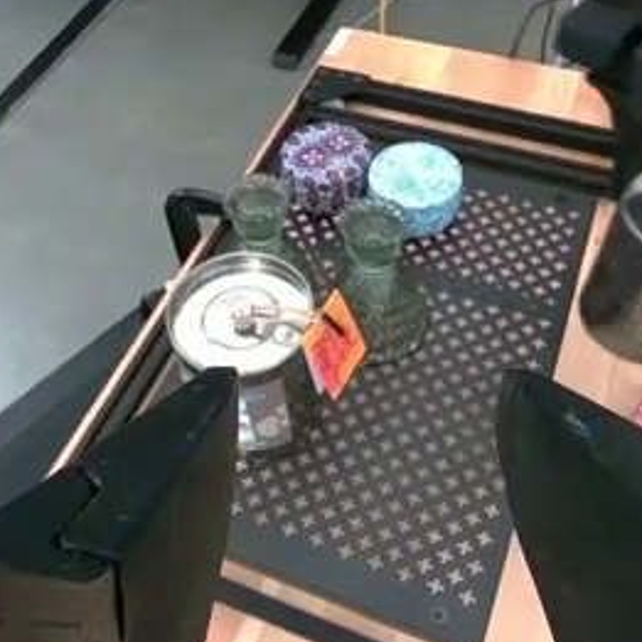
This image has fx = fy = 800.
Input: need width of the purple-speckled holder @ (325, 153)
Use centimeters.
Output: 6 cm.
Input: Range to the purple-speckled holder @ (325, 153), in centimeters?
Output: 55 cm.
